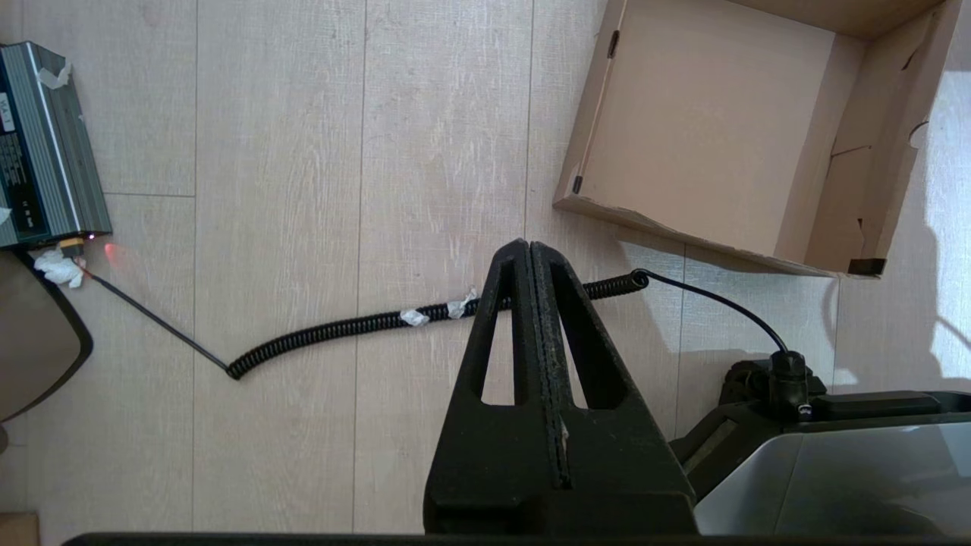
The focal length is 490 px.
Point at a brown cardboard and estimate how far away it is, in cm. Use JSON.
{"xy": [753, 111], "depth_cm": 60.9}
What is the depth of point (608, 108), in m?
0.611
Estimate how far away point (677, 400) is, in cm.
62.3
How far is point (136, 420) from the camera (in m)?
0.615
